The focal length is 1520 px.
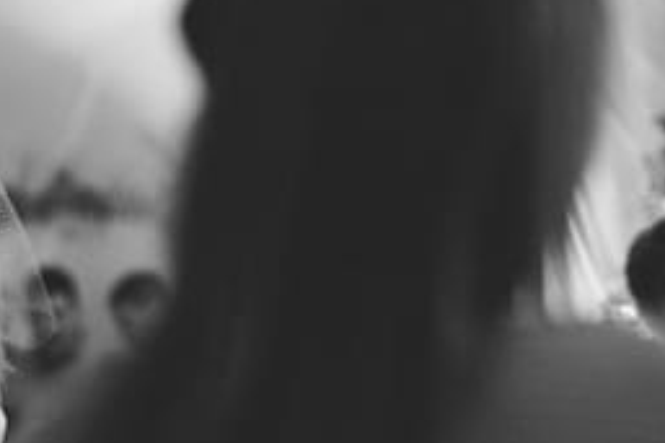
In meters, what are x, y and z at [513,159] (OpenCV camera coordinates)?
(0.07, -0.02, 0.58)

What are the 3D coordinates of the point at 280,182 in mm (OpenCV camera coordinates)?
(-20, -15, 590)

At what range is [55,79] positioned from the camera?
455 cm

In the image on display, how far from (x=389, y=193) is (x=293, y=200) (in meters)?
0.04

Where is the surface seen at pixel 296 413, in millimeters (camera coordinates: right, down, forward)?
(-14, 72, 567)

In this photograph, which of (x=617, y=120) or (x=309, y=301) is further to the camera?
(x=617, y=120)

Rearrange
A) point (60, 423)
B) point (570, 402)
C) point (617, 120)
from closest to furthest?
1. point (570, 402)
2. point (60, 423)
3. point (617, 120)

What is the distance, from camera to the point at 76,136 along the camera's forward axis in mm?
4657

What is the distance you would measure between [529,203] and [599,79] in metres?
0.06

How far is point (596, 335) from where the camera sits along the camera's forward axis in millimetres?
577

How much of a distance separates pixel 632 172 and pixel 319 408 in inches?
139

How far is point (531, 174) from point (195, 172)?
5.4 inches

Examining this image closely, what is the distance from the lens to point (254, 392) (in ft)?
1.89

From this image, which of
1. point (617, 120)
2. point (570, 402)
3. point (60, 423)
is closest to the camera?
point (570, 402)

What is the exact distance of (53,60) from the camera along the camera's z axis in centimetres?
452

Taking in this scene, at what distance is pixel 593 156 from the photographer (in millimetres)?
627

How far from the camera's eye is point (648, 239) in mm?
3131

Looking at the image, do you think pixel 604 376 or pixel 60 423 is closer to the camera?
pixel 604 376

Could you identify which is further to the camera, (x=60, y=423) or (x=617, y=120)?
(x=617, y=120)

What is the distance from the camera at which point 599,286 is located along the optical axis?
395cm

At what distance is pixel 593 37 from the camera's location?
0.61 m

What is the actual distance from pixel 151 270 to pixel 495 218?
4.19m

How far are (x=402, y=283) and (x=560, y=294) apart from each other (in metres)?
0.11
